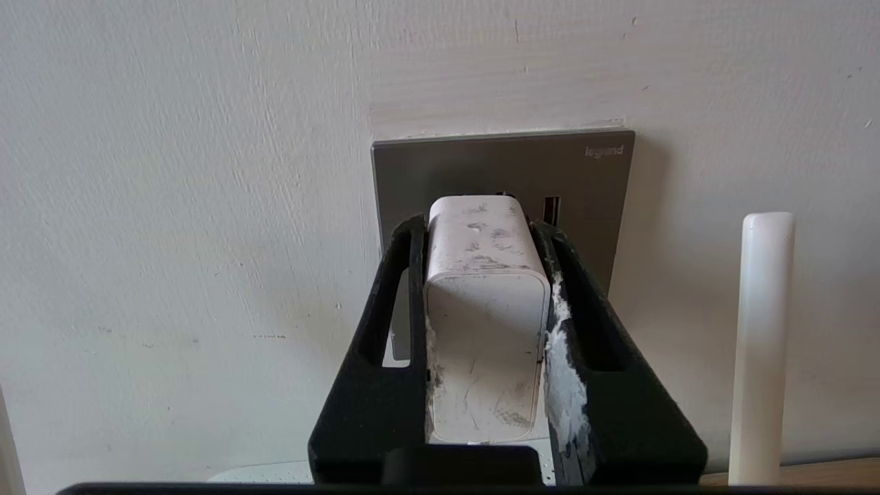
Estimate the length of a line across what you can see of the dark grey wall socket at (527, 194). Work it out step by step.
Physical size ~ 8.7 cm
Edge pixels: (374, 168), (622, 211)
Size in the image = sqrt((622 - 374)**2 + (211 - 168)**2) = 252 px
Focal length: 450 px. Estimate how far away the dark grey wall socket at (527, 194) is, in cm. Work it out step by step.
Depth = focal length * physical size / size in the image = 450 * 8.7 / 252 = 15.5 cm
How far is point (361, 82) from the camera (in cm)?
13.7
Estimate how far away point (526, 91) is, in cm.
14.1
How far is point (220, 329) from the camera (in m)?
0.17
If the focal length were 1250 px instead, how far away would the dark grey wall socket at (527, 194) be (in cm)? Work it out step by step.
Depth = focal length * physical size / size in the image = 1250 * 8.7 / 252 = 43.2 cm
